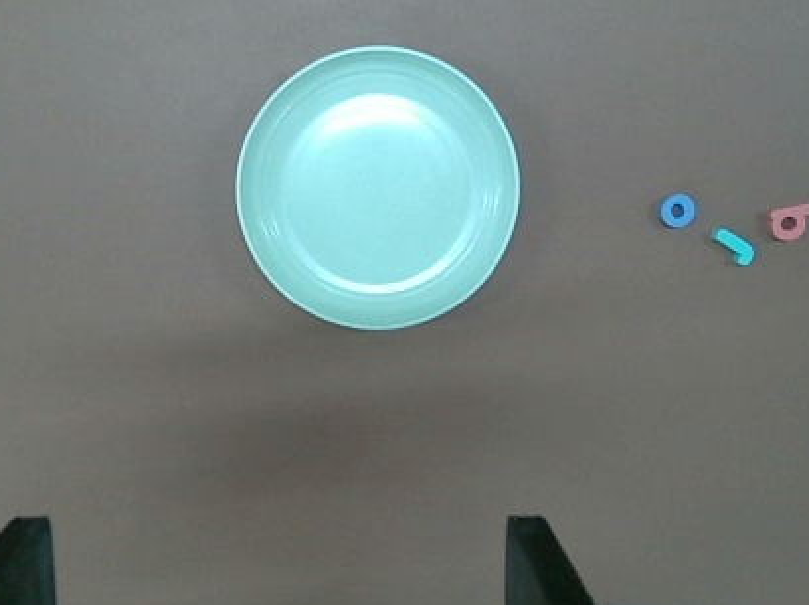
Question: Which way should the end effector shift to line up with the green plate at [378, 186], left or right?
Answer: right

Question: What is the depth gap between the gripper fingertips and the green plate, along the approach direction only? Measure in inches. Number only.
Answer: 15.7

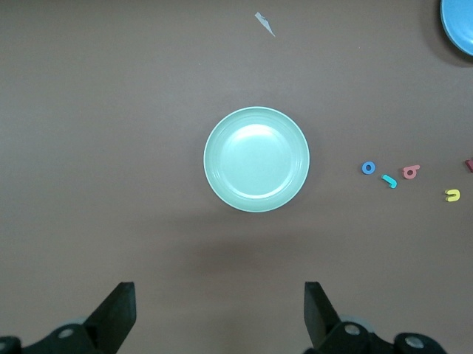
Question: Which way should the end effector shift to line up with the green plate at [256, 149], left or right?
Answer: right

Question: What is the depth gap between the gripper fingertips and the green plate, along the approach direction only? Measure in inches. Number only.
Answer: 15.7

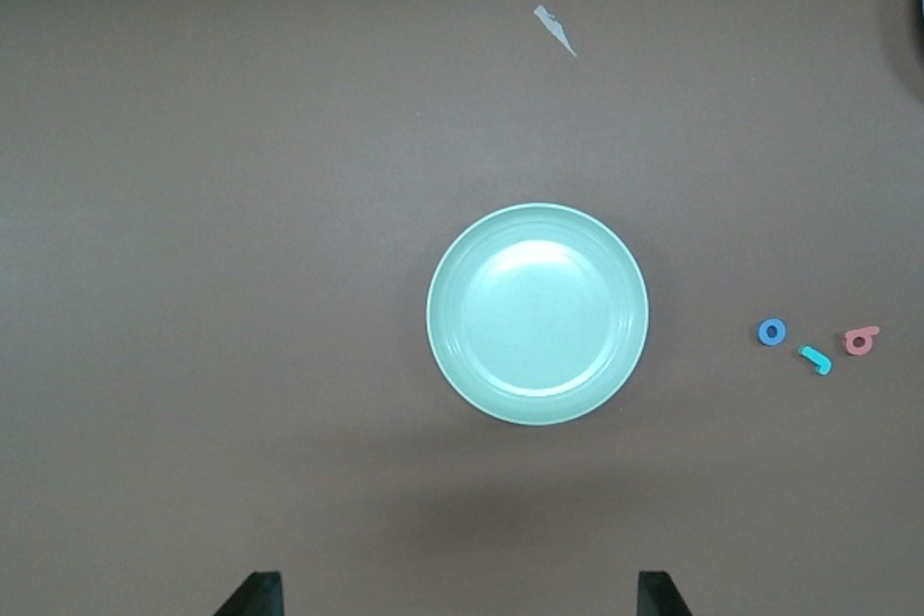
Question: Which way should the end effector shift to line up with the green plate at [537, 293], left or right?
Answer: right

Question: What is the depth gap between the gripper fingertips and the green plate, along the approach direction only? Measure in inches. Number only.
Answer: 15.7

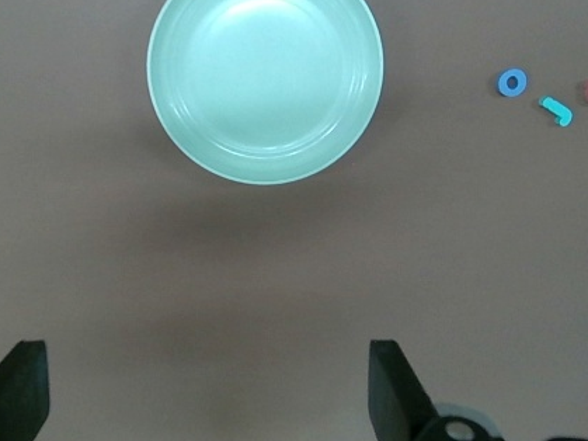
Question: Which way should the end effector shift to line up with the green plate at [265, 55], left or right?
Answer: right

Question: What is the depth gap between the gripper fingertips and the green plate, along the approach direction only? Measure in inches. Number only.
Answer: 12.6

